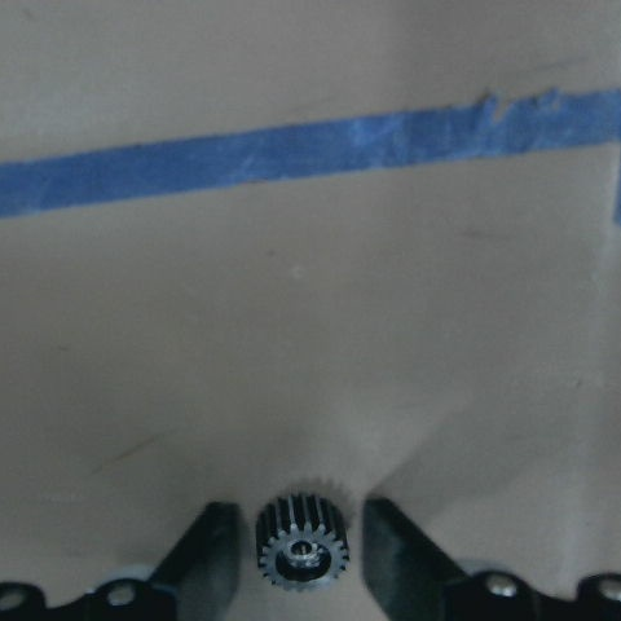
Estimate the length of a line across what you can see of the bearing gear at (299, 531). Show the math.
Physical size ≈ 2.2 cm
Edge pixels: (294, 494), (307, 589)
Size in the image = √((307 - 294)² + (589 - 494)²) = 96 px
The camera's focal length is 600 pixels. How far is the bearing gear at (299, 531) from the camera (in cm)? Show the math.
Distance = focal length × physical size / size in the image = 600 × 2.2 / 96 = 13.8 cm
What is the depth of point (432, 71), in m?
0.11
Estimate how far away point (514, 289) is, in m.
0.13
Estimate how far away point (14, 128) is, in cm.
11.1
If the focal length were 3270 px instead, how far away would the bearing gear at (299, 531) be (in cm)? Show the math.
Distance = focal length × physical size / size in the image = 3270 × 2.2 / 96 = 74.9 cm
